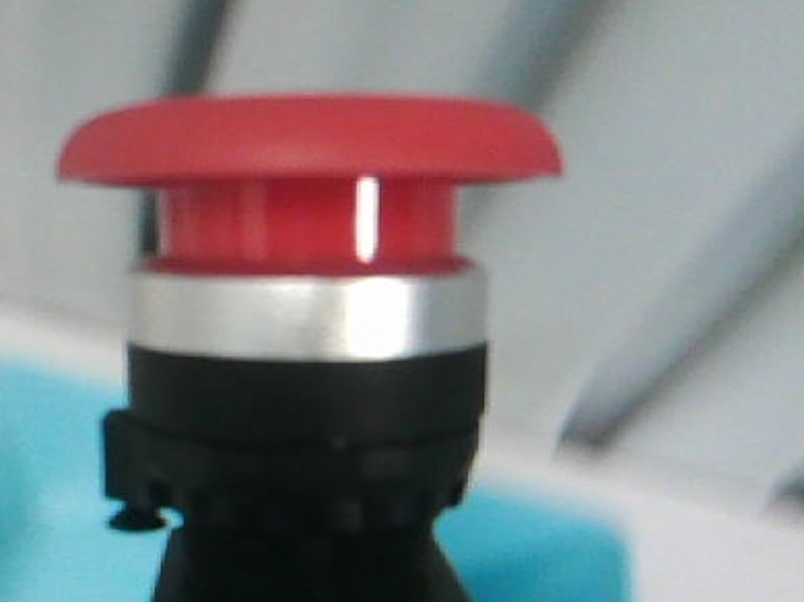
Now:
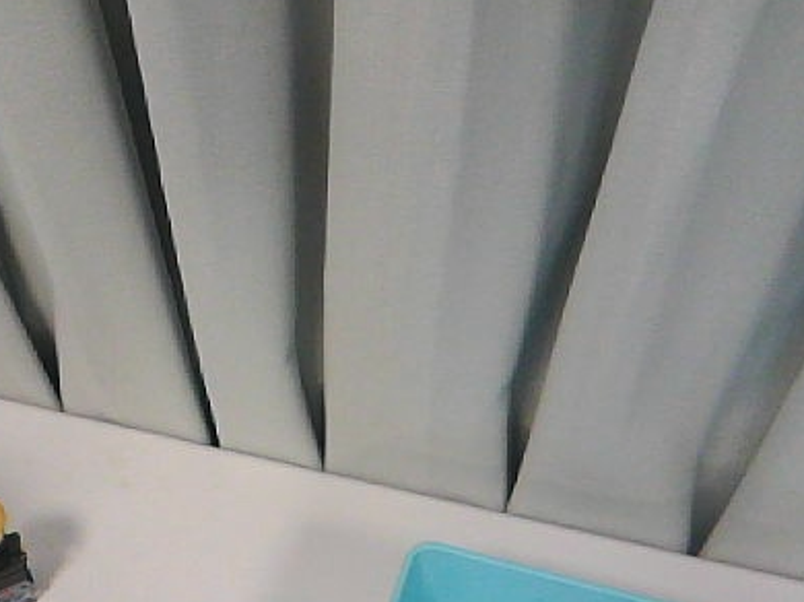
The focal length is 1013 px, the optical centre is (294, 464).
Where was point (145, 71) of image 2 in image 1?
out of view
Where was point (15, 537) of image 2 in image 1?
out of view
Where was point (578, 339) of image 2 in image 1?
[237, 63]
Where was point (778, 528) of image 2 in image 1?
hidden
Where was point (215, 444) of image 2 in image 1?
out of view
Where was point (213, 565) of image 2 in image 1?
out of view
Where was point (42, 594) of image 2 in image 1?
out of view
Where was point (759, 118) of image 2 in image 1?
out of view
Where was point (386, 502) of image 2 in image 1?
out of view
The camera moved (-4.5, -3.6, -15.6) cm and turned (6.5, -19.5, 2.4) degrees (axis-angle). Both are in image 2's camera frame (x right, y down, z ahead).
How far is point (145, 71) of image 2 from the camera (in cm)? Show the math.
In image 1: out of view, so can't triangulate
Depth by eye ≈ 46.0 cm
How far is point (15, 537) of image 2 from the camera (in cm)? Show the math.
In image 1: out of view, so can't triangulate
Depth by eye ≈ 61.7 cm
